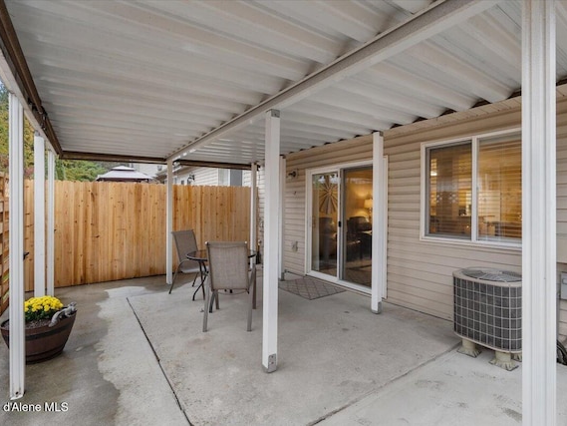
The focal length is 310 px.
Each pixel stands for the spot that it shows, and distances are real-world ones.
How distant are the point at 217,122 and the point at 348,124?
5.43ft

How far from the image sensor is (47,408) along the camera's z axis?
2.27m

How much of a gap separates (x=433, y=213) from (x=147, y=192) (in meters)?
5.26

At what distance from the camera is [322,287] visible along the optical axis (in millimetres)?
5514

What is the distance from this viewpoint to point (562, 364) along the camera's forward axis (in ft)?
9.65

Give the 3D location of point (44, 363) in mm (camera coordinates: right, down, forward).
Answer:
(-2215, 1394, 2884)

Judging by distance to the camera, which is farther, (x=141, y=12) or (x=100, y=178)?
(x=100, y=178)

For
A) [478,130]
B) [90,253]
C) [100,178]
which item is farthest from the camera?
[100,178]

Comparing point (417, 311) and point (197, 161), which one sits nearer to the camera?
point (417, 311)

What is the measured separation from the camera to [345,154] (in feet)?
17.8

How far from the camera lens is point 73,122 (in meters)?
3.74

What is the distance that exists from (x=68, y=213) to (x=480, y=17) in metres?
6.40

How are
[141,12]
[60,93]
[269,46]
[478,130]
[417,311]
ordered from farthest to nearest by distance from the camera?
1. [417,311]
2. [478,130]
3. [60,93]
4. [269,46]
5. [141,12]

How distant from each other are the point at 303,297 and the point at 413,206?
7.09 feet

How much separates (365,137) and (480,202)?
1823 mm

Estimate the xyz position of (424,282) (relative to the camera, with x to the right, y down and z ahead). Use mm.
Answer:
(1906, 947, 4215)

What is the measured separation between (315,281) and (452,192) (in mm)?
2974

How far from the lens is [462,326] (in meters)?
3.08

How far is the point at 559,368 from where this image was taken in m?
2.83

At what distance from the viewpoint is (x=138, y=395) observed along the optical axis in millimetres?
2404

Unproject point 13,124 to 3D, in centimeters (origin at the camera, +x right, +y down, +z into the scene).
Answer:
(-198, -65, 229)

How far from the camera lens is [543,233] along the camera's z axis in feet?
4.00

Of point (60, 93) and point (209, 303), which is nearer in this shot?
point (60, 93)
